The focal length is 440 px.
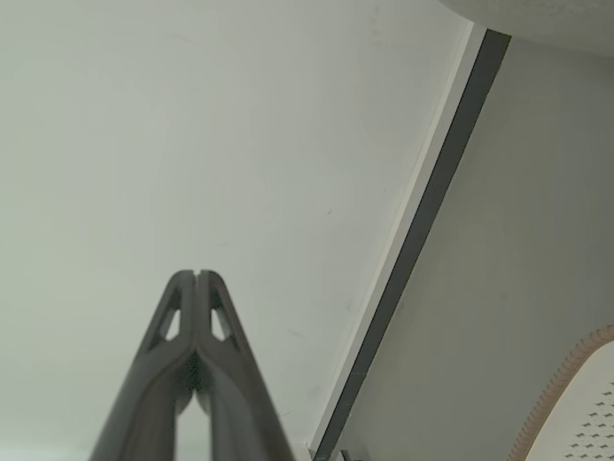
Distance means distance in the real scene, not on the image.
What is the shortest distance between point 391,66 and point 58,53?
18.63 inches

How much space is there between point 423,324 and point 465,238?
184mm

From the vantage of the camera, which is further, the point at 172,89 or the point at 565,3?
the point at 172,89

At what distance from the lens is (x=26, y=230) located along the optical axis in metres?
0.643

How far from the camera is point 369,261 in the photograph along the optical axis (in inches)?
34.03

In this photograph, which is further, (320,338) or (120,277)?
(320,338)

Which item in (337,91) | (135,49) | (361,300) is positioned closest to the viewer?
(135,49)

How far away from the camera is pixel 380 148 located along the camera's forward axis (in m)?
0.753

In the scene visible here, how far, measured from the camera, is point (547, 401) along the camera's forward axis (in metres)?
0.441

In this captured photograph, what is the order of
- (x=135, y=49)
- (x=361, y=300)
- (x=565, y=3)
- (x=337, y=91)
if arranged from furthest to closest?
(x=361, y=300) > (x=337, y=91) > (x=135, y=49) > (x=565, y=3)

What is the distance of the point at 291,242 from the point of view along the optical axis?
79.5 cm

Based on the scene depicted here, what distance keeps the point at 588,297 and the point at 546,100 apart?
262 millimetres

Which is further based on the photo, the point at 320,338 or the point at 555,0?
the point at 320,338

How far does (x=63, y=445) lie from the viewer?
0.910 m

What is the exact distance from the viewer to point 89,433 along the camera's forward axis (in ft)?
2.980

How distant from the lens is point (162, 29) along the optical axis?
1.876 ft

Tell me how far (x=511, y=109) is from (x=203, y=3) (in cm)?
46.2

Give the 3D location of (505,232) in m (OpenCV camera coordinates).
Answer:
(0.277, 0.005, 0.703)

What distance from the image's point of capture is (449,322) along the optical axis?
2.601 feet

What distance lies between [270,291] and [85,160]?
0.414m

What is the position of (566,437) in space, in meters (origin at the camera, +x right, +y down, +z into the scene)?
(0.243, 0.197, 0.458)

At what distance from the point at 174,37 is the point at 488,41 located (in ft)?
1.462

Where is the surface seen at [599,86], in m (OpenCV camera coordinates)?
(0.333, -0.166, 0.591)
